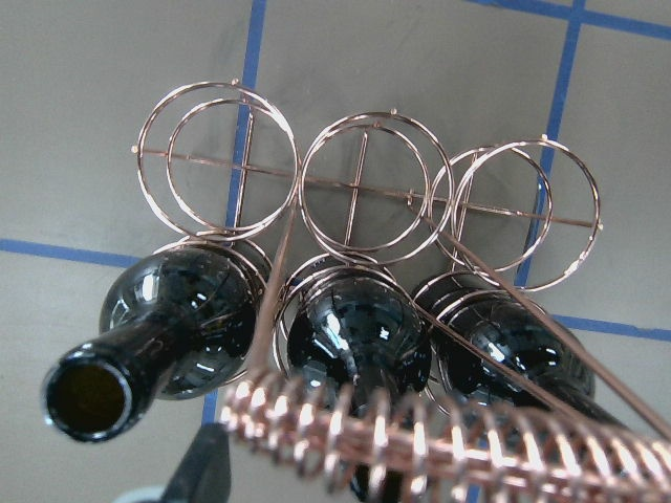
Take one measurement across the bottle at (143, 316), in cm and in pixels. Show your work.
Physical size ≈ 6.3 cm
Opposite edges: (122, 272), (183, 398)
Size in pixels = √((183 - 122)² + (398 - 272)²) = 140 px
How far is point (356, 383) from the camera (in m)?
0.181
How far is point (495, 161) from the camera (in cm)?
38.1
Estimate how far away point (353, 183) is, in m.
0.377
